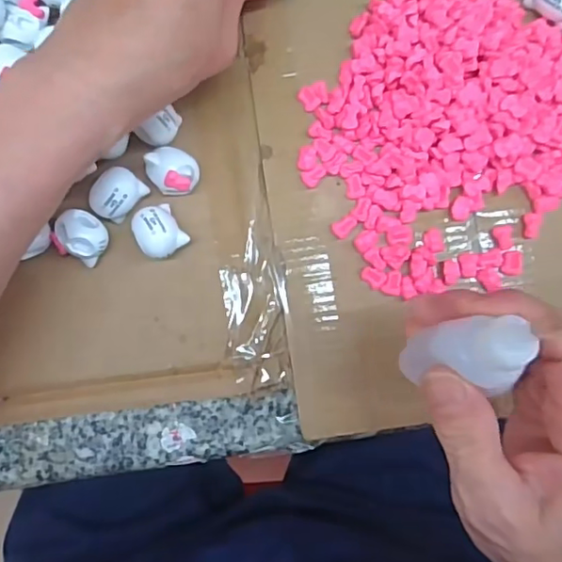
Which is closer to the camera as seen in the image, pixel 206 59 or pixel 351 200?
pixel 206 59

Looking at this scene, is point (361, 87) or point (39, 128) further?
point (361, 87)

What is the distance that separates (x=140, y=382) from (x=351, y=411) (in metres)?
0.106

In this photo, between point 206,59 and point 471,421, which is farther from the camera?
point 206,59

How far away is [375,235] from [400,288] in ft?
0.092

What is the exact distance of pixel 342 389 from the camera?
27.8 cm

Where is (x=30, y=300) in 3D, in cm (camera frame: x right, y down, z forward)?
(-12.4, 1.0, 26.9)

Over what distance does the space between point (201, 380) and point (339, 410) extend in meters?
0.069

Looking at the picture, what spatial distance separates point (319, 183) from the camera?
10.98 inches

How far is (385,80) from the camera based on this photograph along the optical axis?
10.80 inches

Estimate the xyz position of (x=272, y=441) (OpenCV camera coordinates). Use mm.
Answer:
(-5, 80, 281)

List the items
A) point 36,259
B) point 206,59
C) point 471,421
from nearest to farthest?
point 471,421, point 206,59, point 36,259

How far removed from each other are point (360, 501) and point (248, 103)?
0.969ft

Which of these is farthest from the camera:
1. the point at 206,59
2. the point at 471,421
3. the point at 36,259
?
the point at 36,259

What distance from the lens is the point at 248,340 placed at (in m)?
0.278

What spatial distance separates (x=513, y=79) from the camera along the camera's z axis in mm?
270

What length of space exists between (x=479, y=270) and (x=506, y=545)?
124 mm

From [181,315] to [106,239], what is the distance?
5.2 centimetres

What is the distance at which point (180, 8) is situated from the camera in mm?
209

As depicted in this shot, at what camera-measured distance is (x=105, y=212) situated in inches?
10.36

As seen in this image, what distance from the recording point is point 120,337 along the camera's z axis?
277mm

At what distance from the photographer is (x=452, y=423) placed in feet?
0.662

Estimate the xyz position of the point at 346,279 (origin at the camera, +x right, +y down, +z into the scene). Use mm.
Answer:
(31, -1, 278)
